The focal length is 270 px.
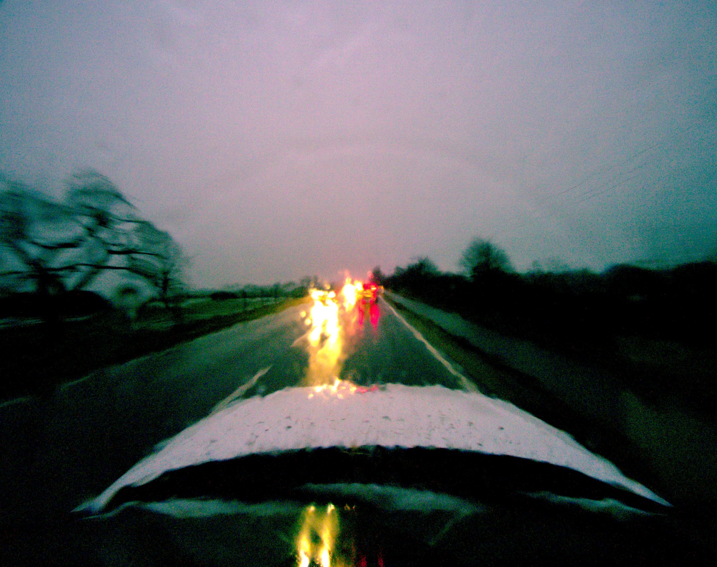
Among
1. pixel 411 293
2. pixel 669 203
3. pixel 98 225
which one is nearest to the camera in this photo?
pixel 669 203

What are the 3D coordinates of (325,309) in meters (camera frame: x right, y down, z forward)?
(-3.56, 2.59, 25.19)

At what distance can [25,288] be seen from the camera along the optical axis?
11162 millimetres

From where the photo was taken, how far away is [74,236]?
46.6 feet

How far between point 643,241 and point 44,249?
2418cm

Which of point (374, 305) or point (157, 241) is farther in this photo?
point (374, 305)

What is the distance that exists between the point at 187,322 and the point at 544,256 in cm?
1709

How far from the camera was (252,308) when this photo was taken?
22157 millimetres

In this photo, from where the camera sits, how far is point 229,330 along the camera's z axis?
10240mm

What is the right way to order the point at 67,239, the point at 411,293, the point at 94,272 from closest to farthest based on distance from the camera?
the point at 94,272 < the point at 67,239 < the point at 411,293

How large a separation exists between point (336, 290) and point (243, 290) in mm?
8209

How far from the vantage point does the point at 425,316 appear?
13246 millimetres

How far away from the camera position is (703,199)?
5.54 m

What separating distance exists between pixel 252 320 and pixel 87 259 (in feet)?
31.4

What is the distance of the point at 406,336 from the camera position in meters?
7.58

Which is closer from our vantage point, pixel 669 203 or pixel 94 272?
pixel 669 203

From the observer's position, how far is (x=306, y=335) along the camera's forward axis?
8.11 meters

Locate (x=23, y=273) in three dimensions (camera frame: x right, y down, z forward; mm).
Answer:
(-13652, -311, 10764)

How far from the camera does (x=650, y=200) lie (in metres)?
5.72

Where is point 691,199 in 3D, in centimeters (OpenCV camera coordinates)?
(682, -169, 558)

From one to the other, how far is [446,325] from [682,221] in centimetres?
657

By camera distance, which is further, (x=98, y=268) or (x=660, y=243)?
(x=98, y=268)

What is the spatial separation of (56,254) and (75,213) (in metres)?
4.12
